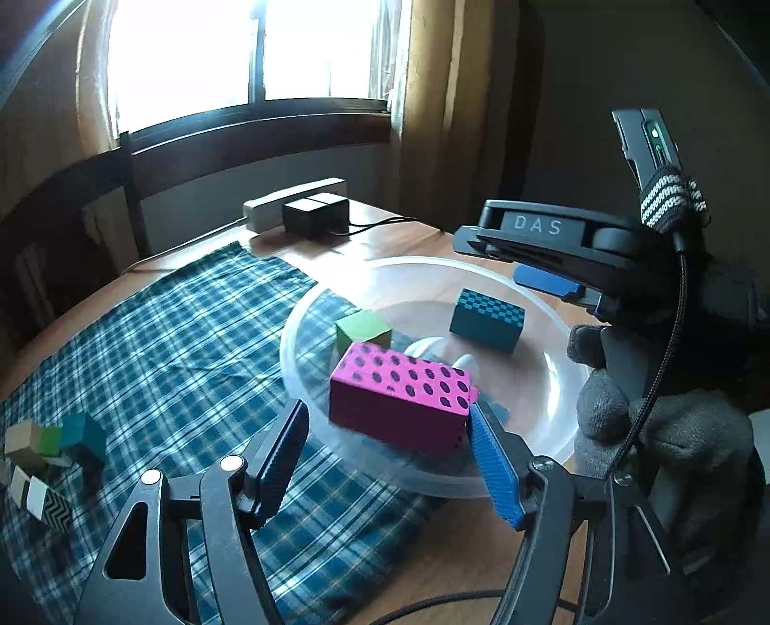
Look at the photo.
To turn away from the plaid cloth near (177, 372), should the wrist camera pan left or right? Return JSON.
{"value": "right"}
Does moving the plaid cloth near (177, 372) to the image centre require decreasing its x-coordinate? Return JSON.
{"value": "no"}
